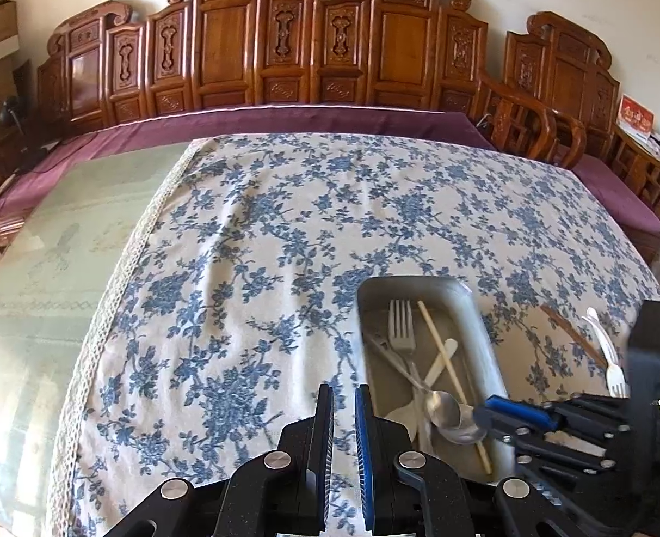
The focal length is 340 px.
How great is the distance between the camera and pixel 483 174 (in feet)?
2.069

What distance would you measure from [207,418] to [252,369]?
0.066m

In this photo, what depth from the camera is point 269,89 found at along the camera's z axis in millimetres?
1199

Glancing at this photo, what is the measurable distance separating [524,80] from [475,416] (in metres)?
1.521

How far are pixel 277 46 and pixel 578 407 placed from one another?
4.617 feet

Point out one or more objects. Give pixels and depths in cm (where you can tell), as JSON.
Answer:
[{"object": "metal spoon", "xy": [455, 418], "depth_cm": 24.9}, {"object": "metal tray", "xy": [461, 327], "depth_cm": 34.0}, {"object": "brown chopstick", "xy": [572, 334], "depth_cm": 35.0}, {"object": "bare green tabletop", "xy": [47, 268]}, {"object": "metal fork", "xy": [403, 328], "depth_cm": 33.6}]

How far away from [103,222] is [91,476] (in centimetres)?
42.1

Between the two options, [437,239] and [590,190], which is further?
[590,190]

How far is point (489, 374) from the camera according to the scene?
0.877ft

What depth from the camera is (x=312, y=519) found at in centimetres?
6.0

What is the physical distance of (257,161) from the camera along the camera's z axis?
1.978 ft

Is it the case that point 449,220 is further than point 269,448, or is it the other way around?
point 449,220

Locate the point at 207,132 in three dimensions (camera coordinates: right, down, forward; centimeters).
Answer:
(-41.1, -46.9, 101.4)

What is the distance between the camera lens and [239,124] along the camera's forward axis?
3.439 feet

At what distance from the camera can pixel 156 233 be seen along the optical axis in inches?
17.75

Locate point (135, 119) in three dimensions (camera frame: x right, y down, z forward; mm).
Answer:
(-862, -691, 1208)

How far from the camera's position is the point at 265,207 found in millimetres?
500

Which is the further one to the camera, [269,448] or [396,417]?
[396,417]
